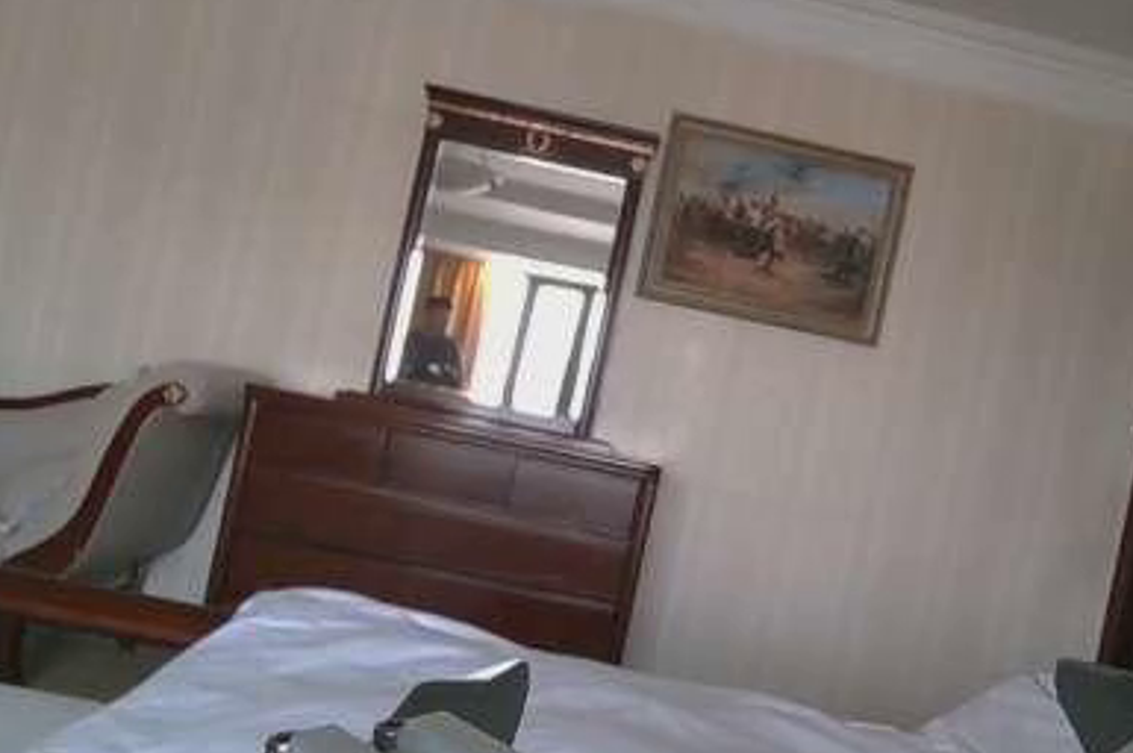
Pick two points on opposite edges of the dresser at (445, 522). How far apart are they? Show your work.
Physical size ≈ 110.6 cm
Edge pixels: (229, 491), (643, 551)
Size in the image = √((643 − 229)² + (551 − 491)²) = 418 px
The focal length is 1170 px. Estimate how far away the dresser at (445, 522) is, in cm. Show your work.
Depth = focal length × physical size / size in the image = 1170 × 110.6 / 418 = 309.6 cm
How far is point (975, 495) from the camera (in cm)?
368.9
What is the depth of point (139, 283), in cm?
347.4
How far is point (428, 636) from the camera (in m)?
1.581
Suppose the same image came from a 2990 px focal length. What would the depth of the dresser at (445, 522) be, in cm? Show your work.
Depth = focal length × physical size / size in the image = 2990 × 110.6 / 418 = 791.1 cm
